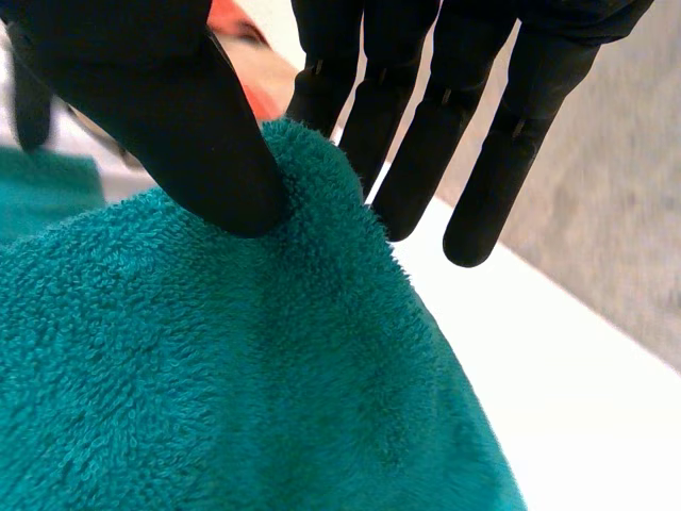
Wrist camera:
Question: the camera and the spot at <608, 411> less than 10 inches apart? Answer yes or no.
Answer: no

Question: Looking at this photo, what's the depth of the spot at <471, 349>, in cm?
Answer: 39.1 centimeters

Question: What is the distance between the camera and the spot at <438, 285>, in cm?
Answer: 47.1 centimeters

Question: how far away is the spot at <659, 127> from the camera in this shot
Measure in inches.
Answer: 19.3 inches

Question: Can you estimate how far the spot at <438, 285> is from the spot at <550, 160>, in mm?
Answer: 284 millimeters

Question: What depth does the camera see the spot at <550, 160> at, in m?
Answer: 0.596 meters

